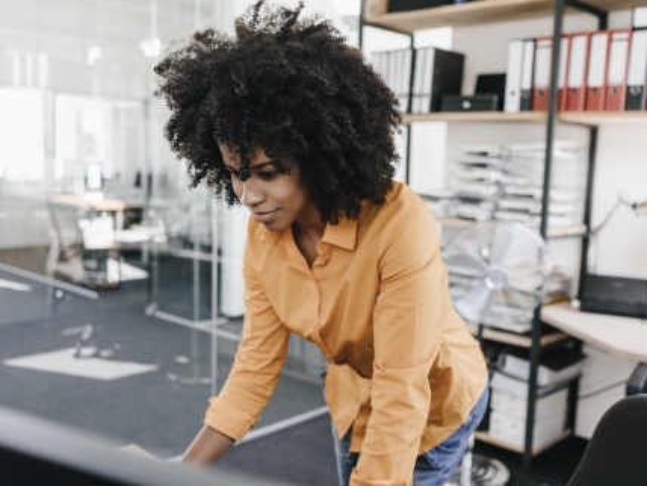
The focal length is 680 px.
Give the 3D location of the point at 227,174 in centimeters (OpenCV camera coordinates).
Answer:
(-20, -14, 142)

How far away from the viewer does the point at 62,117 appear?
2470 mm

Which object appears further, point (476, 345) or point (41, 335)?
point (41, 335)

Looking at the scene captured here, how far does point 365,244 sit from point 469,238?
4.56 ft

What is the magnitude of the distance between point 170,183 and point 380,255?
2.30 metres

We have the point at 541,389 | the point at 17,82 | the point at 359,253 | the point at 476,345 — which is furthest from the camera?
the point at 541,389

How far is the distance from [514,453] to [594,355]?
22.0 inches

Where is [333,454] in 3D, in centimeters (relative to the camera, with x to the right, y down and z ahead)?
(4, 94, 302)

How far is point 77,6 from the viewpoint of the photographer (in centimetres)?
250

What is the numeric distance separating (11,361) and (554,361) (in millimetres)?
2071

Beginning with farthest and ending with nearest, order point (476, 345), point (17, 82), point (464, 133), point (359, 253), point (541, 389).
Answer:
point (464, 133)
point (541, 389)
point (17, 82)
point (476, 345)
point (359, 253)

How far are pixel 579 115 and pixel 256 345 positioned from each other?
1.73 meters

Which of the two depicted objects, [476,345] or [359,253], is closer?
[359,253]

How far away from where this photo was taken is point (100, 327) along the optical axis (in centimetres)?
275

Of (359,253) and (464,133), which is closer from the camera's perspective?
(359,253)

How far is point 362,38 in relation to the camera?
3225 mm

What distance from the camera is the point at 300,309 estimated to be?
1341mm

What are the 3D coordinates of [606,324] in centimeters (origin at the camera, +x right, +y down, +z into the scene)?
(103, 30, 242)

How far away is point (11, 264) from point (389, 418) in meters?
1.76

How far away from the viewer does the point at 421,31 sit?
3.44m

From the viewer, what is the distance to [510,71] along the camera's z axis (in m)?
2.74

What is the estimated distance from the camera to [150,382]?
10.0ft

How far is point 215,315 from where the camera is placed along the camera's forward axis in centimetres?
327
